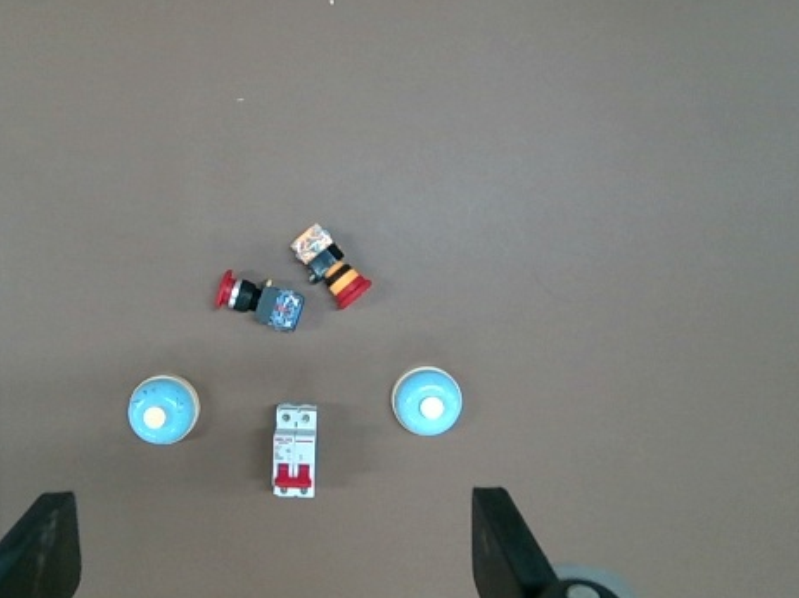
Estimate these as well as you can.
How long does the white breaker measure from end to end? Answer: 7.7 cm
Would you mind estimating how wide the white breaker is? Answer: 3.5 cm
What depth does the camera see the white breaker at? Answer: 58.9 cm
